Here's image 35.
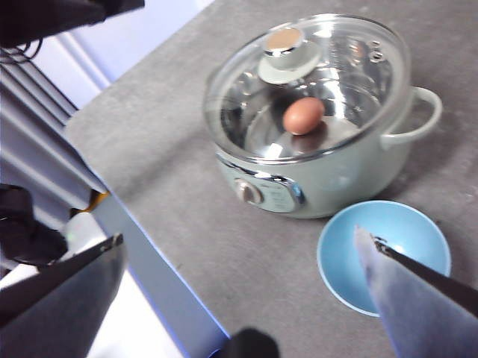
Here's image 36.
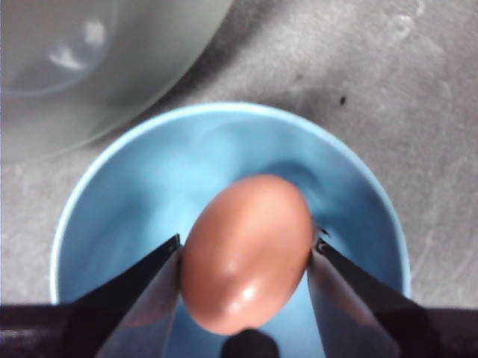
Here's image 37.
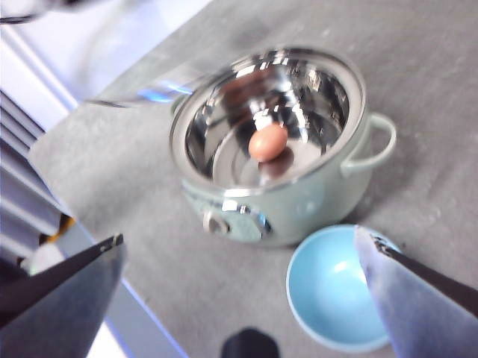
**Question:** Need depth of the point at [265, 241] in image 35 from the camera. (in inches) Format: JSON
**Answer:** {"answer_in": 17.7}

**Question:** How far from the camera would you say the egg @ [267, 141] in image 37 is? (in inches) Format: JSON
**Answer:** {"answer_in": 17.2}

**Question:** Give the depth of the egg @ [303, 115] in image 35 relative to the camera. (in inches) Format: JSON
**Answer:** {"answer_in": 17.0}

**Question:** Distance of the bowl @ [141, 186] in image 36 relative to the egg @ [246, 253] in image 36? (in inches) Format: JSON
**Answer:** {"answer_in": 2.2}

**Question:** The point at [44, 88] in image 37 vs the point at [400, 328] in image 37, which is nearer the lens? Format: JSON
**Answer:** {"answer": "point at [400, 328] in image 37"}

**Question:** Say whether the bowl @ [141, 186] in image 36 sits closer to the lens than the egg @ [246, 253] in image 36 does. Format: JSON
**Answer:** {"answer": false}

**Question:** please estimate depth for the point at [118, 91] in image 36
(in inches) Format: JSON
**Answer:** {"answer_in": 4.7}

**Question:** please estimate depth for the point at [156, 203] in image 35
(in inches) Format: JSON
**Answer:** {"answer_in": 21.8}

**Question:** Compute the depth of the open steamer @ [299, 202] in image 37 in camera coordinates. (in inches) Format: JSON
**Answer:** {"answer_in": 13.8}

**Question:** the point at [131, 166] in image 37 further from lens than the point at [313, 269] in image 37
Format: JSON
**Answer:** {"answer": true}

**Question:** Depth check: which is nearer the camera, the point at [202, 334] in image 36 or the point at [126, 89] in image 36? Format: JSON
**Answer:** {"answer": "point at [126, 89] in image 36"}

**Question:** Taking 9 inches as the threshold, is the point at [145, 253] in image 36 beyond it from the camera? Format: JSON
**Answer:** {"answer": false}

